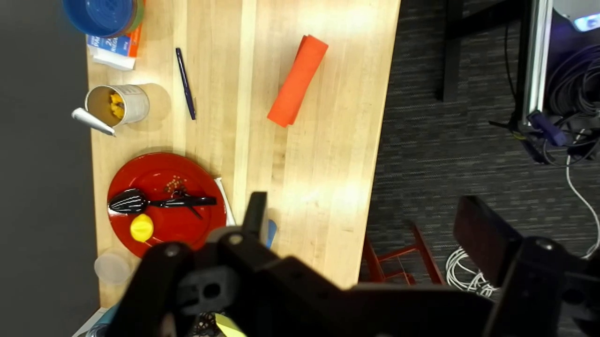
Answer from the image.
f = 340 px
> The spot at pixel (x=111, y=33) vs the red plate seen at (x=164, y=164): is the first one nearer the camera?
Yep.
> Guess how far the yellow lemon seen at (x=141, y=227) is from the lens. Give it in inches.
About 28.3 inches.
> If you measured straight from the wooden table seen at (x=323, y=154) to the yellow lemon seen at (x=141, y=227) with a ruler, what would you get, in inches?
About 16.1 inches.
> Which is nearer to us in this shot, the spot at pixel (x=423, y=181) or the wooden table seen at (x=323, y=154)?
The wooden table seen at (x=323, y=154).
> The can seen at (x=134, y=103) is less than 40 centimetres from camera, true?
Nope.
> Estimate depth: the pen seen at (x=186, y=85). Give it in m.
About 0.679 metres.
